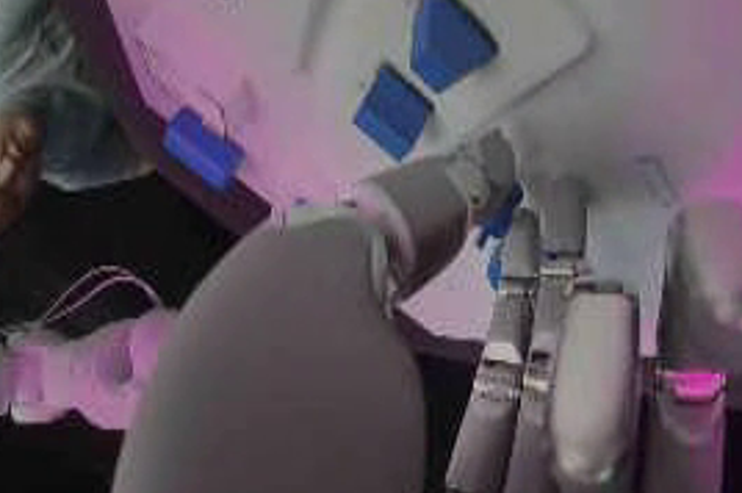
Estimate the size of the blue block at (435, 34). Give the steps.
Actual span ≈ 1.9 cm
Edges: (416, 14), (472, 71)
Span in pixels = √((472 - 416)² + (71 - 14)²) = 80 px
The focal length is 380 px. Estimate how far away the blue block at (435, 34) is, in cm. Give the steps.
Distance from the camera = focal length · actual span / span in pixels = 380 · 1.9 / 80 = 9.0 cm
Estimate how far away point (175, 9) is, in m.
0.145
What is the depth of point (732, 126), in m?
0.080
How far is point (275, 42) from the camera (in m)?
0.137
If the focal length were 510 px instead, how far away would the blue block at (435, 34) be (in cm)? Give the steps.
Distance from the camera = focal length · actual span / span in pixels = 510 · 1.9 / 80 = 12.1 cm
